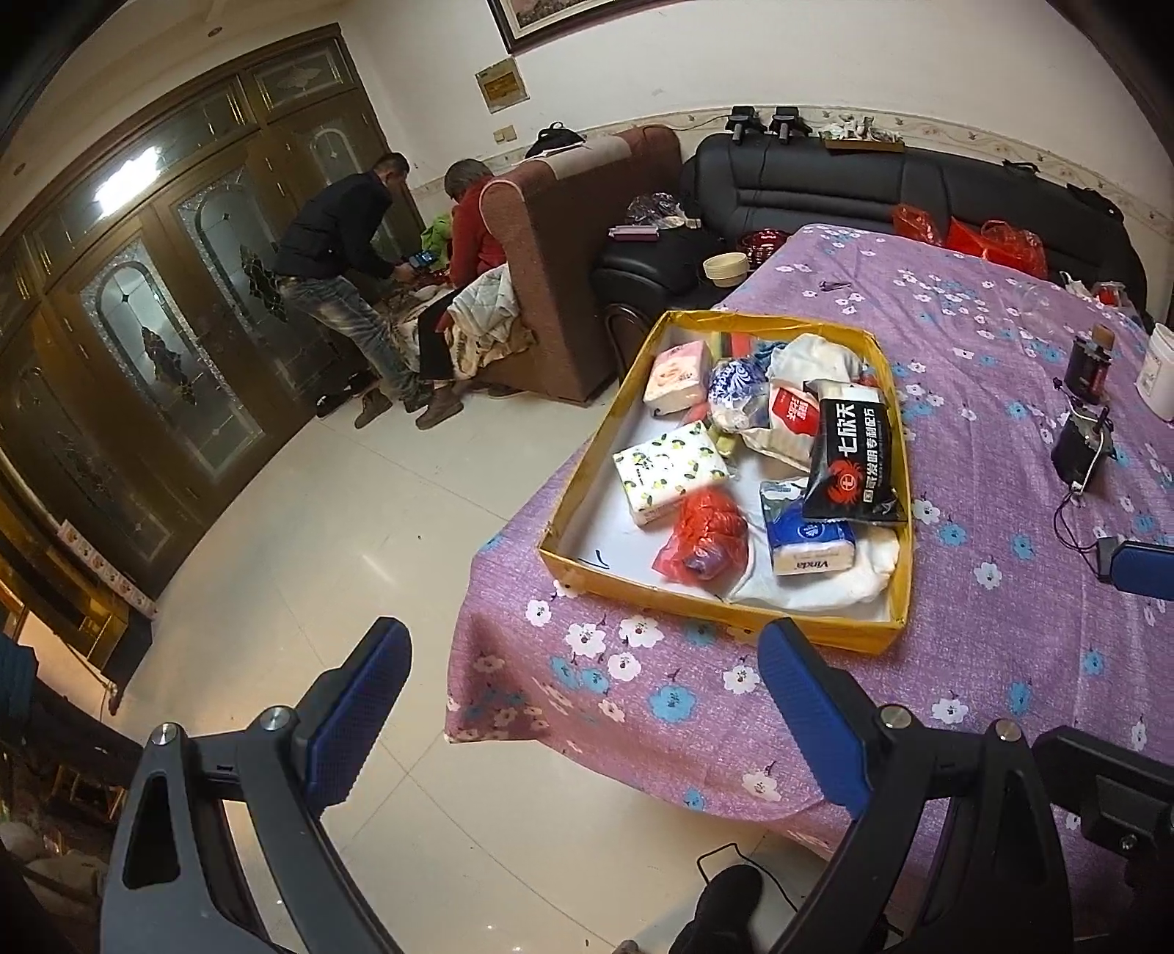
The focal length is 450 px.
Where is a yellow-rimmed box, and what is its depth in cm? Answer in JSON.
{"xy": [723, 606], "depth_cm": 24.0}
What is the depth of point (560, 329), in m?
1.49
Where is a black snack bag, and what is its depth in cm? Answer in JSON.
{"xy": [852, 459], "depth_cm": 25.4}
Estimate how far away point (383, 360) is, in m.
1.97
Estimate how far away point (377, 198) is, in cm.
160.0
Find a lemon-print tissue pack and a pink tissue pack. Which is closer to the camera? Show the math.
Lemon-print tissue pack: at (672, 470), depth: about 31.7 cm
Pink tissue pack: at (676, 374), depth: about 38.6 cm
Comparison: 31.7 < 38.6
Closer to the camera: lemon-print tissue pack
